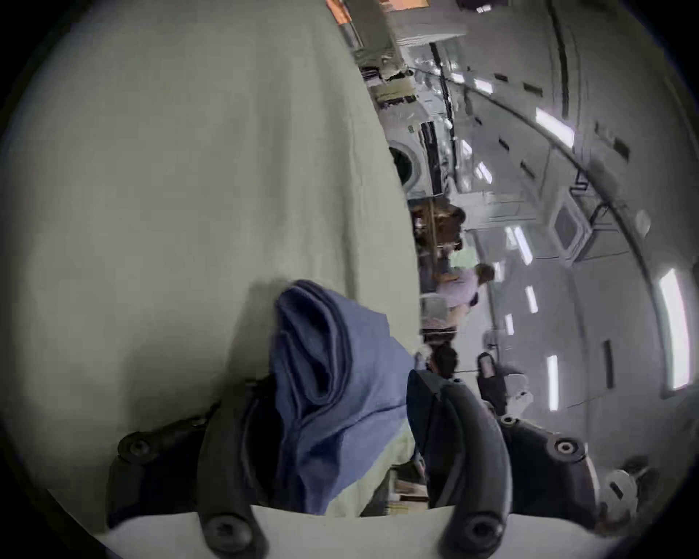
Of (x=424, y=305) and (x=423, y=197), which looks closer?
(x=423, y=197)

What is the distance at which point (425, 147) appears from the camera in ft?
3.481

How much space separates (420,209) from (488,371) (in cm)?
149.2

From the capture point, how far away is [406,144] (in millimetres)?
1074

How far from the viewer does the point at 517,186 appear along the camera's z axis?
5.213 metres

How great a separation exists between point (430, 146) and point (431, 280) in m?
1.112

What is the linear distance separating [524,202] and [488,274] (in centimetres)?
626.4

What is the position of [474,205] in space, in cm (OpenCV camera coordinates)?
(412.7, -245.5, 576.8)

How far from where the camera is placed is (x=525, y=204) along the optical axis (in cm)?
505.8

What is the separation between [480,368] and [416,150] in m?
1.266

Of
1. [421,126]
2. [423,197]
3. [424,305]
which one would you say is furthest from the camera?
[424,305]

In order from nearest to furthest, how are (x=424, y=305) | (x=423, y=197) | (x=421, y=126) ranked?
1. (x=421, y=126)
2. (x=423, y=197)
3. (x=424, y=305)

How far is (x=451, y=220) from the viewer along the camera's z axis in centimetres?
168.2

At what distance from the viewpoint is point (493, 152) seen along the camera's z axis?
6100 millimetres

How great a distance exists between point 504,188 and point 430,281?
679.7cm

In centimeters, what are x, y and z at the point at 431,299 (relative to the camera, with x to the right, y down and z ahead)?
(66.1, 15.4, 158.8)

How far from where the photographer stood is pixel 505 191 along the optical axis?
213.23 inches

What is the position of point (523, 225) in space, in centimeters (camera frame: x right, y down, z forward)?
(640.1, -200.4, 571.4)

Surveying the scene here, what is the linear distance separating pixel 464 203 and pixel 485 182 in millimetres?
1409

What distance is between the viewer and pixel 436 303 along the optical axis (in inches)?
62.53

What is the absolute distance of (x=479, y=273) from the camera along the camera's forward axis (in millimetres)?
1649
